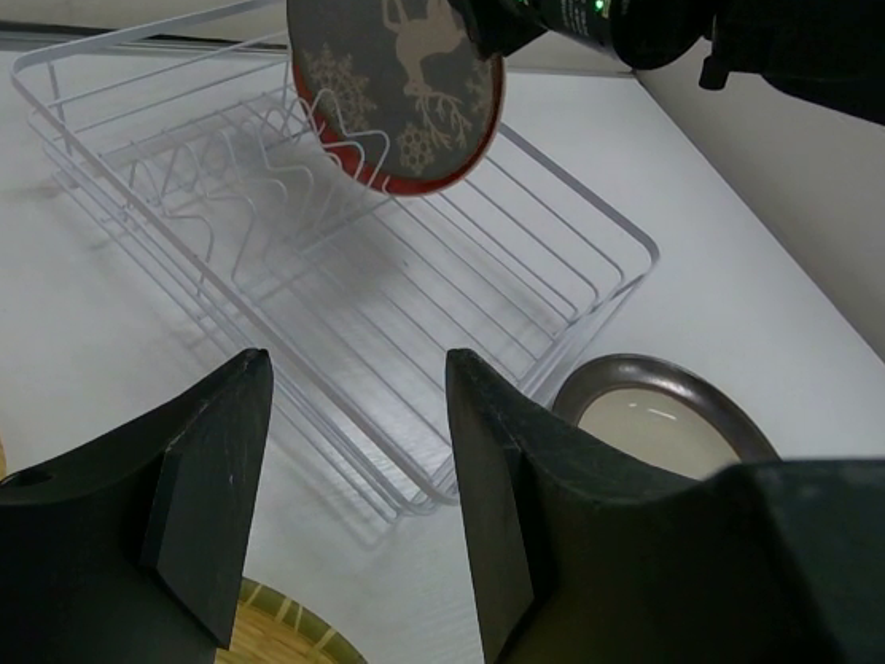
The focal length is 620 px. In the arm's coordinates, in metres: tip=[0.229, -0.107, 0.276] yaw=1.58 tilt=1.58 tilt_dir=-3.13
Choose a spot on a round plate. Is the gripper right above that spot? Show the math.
Round plate: at (395, 83)
Going straight down, the gripper lands at: (231, 615)
Error right in the picture ≈ 0.062 m
Error up in the picture ≈ 0.358 m
Picture right, in the arm's axes = (cos(yaw), sin(yaw)) = (cos(1.58), sin(1.58)) = (-0.009, 1.000)
Picture up, in the arm's axes = (-sin(yaw), cos(yaw)) = (-1.000, -0.009)
Move = error right * picture right + error up * picture up = 0.062 * (-0.009, 1.000) + 0.358 * (-1.000, -0.009) = (-0.359, 0.059) m
Target = tip + move = (0.229, -0.107) + (-0.359, 0.059) = (-0.130, -0.048) m
Length of the move = sqrt((-0.359)^2 + 0.059^2) = 0.364 m
Lined up (within 0.02 m)? 0.364 >= 0.02, so no
